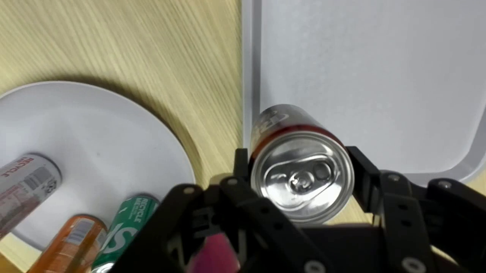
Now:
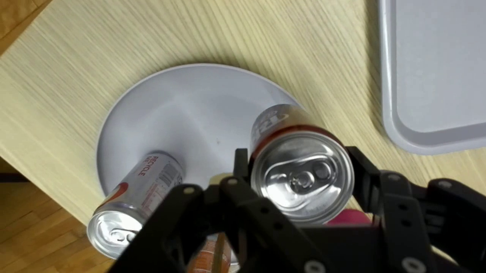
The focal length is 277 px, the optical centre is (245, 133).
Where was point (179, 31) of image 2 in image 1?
[68, 48]
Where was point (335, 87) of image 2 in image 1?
[209, 125]
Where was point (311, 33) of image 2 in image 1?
[190, 76]
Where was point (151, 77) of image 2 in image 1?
[33, 86]
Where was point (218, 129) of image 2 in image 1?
[99, 142]
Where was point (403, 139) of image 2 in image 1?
hidden
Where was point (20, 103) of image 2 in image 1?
out of view
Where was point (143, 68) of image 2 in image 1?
[29, 74]
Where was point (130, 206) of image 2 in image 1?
out of view
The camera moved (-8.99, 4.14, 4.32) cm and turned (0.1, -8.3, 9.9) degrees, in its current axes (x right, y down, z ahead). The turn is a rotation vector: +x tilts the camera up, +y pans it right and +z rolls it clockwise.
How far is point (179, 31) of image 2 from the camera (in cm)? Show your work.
In image 1: (68, 48)
Lens distortion: small
Without the rotation = (68, 48) rotated by (-0.1, 8.3, -9.9) degrees = (109, 81)
Parallax in x = 109 - 179 = -70 px
Pixels from centre = 109 - 245 = -136 px
Depth = (focal length * move right - pixels from centre * move ahead) / parallax = (277 * (-8.99) - (-136) * 4.32) / (-70) = (-2490.23 - (-587.52)) / (-70) = -1902.71 / (-70) = 27.2 cm
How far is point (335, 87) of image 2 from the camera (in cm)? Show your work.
In image 1: (209, 125)
Lens distortion: small
Without the rotation = (209, 125) rotated by (-0.1, 8.3, -9.9) degrees = (248, 128)
Parallax in x = 248 - 335 = -87 px
Pixels from centre = 248 - 245 = 3 px
Depth = (focal length * move right - pixels from centre * move ahead) / parallax = (277 * (-8.99) - 3 * 4.32) / (-87) = (-2490.23 - 12.96) / (-87) = -2503.19 / (-87) = 28.8 cm
